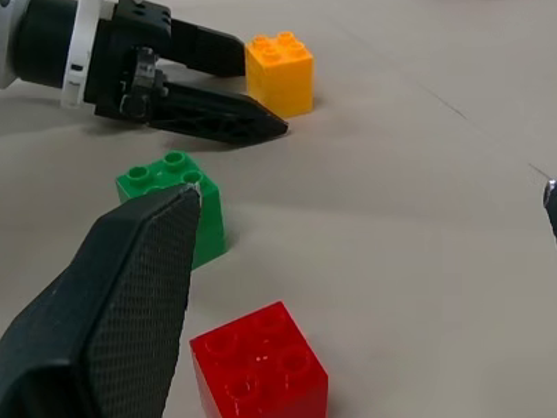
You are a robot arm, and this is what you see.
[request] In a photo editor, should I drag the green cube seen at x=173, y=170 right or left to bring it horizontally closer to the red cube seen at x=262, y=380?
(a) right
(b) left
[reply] a
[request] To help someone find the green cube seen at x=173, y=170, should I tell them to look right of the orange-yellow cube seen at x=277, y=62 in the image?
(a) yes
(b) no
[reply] b
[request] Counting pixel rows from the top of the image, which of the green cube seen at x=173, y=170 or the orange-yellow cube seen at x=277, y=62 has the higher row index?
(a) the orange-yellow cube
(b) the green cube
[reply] b
